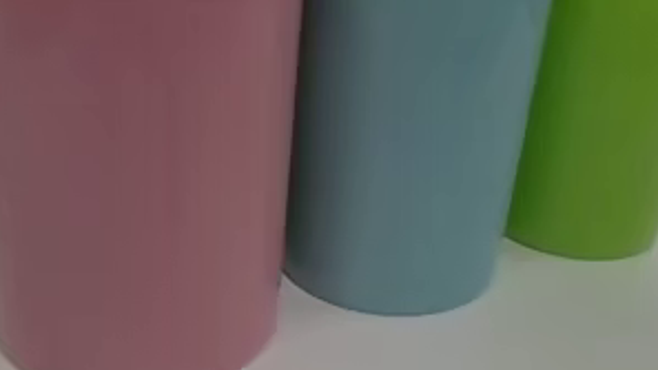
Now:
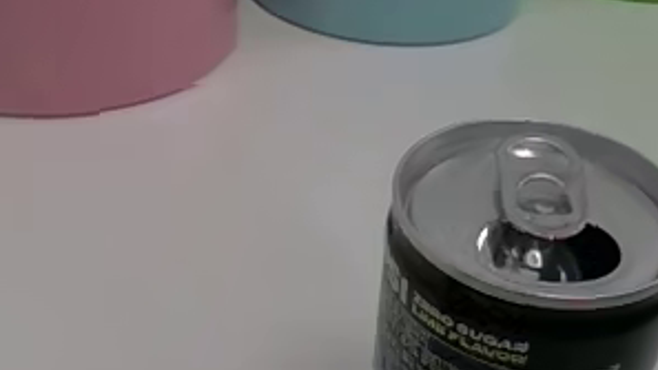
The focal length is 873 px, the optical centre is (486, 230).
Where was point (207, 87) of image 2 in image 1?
[261, 362]
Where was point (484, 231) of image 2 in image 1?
out of view
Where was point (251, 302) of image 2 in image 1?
out of view
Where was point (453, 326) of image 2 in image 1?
out of view
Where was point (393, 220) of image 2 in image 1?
out of view
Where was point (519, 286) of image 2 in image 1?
out of view
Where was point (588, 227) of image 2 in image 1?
out of view
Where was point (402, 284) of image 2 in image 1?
out of view
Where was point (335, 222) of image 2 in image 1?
out of view
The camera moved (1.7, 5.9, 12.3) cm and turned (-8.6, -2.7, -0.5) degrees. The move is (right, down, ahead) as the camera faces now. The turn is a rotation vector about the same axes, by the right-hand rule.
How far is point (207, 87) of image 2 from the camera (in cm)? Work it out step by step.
Match in image 1: (261, 362)
Lens distortion: small
Without the rotation = (261, 362) rotated by (8.6, 2.7, 0.5) degrees = (306, 228)
Shift in y = 228 − 87 = 141 px
Pixels from centre = 228 − 230 = -2 px
Depth = (focal length × move down − pixels from centre × move ahead) ÷ shift = (873 × 5.9 − (-2) × 12.3) ÷ 141 = (5150.7 − (-24.6)) ÷ 141 = 5175.3 ÷ 141 = 36.7 cm
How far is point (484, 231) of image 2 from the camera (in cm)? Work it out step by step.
Match in image 1: out of view, so can't triangulate
Estimated depth ≈ 14.3 cm
